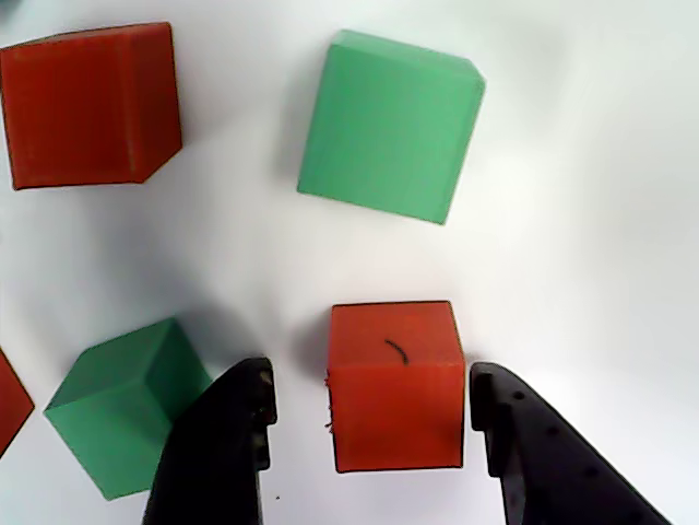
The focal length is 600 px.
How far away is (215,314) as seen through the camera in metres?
0.103

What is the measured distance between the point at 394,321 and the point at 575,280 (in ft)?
0.106

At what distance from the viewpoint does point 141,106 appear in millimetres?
71

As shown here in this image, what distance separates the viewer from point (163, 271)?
0.099m

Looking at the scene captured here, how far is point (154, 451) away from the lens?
0.087 meters

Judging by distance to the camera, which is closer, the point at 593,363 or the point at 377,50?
the point at 377,50

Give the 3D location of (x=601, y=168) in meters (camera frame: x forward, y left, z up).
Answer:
(0.093, -0.034, 0.015)

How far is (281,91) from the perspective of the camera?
8.7 cm

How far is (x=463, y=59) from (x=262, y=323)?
0.184 feet

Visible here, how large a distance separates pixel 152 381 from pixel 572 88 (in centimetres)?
8.1

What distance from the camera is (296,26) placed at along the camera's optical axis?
0.272ft

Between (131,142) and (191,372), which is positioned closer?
(131,142)

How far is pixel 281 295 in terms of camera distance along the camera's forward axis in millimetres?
101

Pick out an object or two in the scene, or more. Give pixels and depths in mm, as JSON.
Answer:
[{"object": "green cube", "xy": [126, 420], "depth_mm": 85}, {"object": "red cube", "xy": [93, 104], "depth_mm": 67}]

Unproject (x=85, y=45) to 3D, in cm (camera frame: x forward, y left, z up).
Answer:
(6.3, 4.0, 2.8)

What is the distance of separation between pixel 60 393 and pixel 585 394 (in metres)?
0.100

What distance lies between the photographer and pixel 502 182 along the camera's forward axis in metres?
0.094
